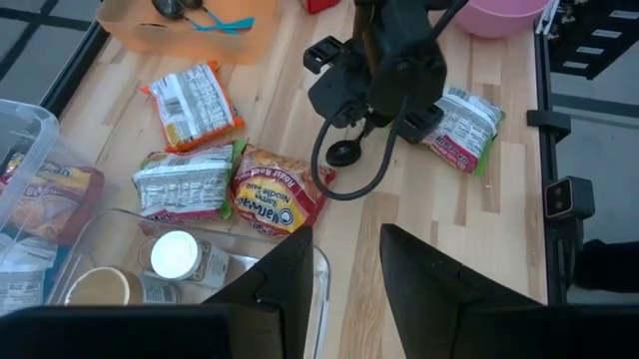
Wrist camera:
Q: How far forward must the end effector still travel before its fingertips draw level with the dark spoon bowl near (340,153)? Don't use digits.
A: Thirty-three centimetres.
